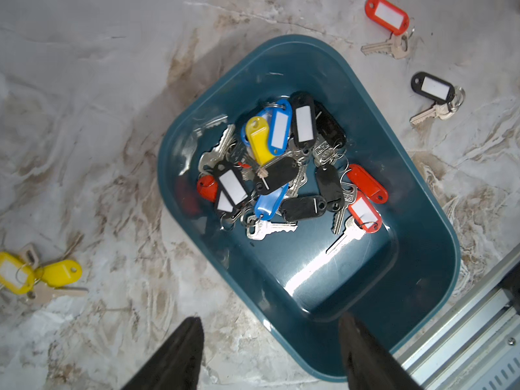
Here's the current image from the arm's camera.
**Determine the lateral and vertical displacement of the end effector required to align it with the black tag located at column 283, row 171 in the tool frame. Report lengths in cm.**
right 1.1 / up 1.6

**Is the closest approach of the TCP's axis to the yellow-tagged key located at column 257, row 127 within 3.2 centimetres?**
no

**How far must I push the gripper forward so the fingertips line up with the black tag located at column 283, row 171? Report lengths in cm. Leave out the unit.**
14.2

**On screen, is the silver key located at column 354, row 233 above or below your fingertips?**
above

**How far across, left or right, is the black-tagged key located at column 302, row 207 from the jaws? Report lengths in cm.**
right 3.1

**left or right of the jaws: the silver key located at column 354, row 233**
right

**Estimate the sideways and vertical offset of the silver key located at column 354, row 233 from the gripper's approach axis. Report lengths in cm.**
right 8.9 / down 4.7

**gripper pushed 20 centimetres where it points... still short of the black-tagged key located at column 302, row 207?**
no

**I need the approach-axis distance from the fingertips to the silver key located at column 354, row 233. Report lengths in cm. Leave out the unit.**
13.6

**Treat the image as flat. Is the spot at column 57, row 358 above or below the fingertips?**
below

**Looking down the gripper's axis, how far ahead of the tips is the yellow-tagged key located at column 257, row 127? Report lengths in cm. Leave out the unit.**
14.5

